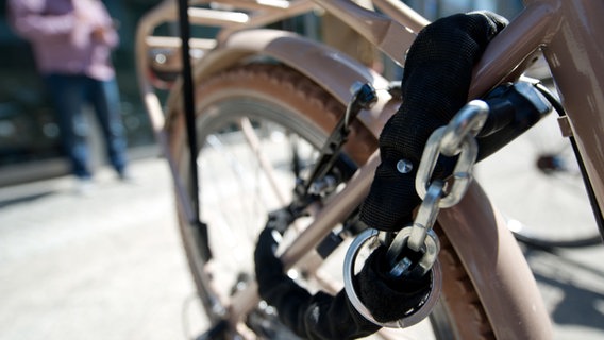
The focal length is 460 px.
From the image, the width of the metal ring @ <359, 304> is estimated at 3 inches.
Looking through the camera, the black fabric lock sleeve @ <426, 109> is about 13 inches away.
Measured in 3D, the distance from the black fabric lock sleeve @ <426, 109> to the metal ring @ <359, 304> is 6 inches.
